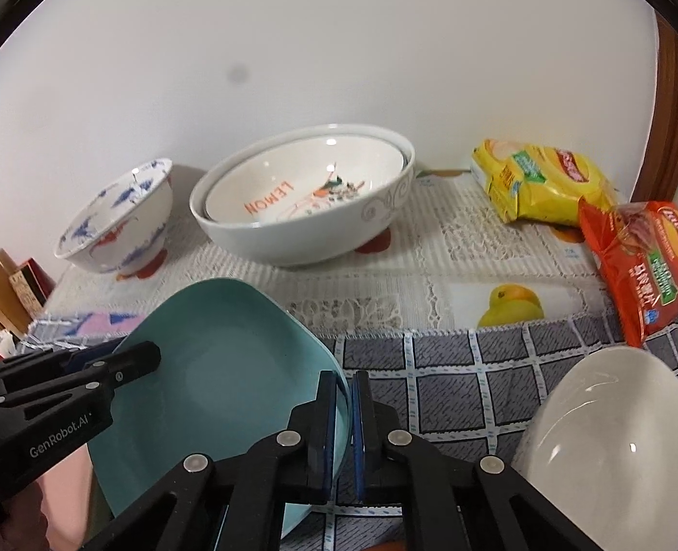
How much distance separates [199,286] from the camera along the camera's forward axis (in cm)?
16.0

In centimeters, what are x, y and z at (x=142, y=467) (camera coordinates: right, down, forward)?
(-11.7, 10.9, 11.9)

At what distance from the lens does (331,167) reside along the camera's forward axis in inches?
12.28

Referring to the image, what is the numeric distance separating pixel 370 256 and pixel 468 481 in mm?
195

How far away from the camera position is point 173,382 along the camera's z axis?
0.153 metres

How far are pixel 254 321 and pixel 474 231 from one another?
199 mm

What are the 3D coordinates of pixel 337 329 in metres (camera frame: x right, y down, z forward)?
(-0.001, 0.035, 0.188)

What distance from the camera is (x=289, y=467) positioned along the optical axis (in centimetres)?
6.5

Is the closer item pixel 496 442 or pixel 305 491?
pixel 305 491

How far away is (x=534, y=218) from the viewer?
0.764 ft

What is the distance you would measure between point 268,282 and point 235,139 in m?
0.206

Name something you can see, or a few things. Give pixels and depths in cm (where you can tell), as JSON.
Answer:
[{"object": "white bowl", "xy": [613, 453]}, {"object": "grey checked cloth", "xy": [459, 386], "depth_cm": 15.0}, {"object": "red packet", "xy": [651, 260]}, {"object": "yellow packet", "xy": [536, 187], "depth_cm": 21.3}, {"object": "lace cloth", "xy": [434, 275]}]

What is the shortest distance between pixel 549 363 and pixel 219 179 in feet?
1.051

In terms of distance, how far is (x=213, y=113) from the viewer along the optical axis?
0.300m

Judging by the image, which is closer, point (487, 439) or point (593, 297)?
point (487, 439)

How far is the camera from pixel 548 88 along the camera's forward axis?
9.62 inches

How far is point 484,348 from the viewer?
16.3 cm

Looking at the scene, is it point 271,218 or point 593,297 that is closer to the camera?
point 593,297
